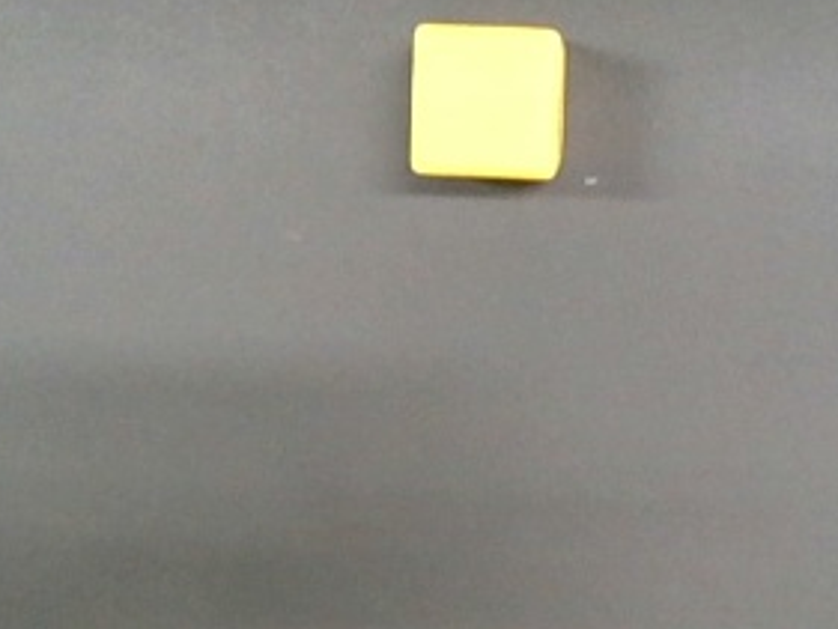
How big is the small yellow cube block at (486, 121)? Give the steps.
True span ≈ 5.0 cm
Edges: (484, 176), (491, 24)
Apparent span = sqrt((491 - 484)^2 + (176 - 24)^2) = 152 px
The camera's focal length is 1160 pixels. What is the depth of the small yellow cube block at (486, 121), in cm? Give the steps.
Distance = focal length * true span / apparent span = 1160 * 5.0 / 152 = 38.2 cm
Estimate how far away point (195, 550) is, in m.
0.49
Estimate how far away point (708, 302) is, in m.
0.45
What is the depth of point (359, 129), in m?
0.44
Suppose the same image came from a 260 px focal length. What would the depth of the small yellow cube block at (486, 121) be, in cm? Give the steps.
Distance = focal length * true span / apparent span = 260 * 5.0 / 152 = 8.6 cm
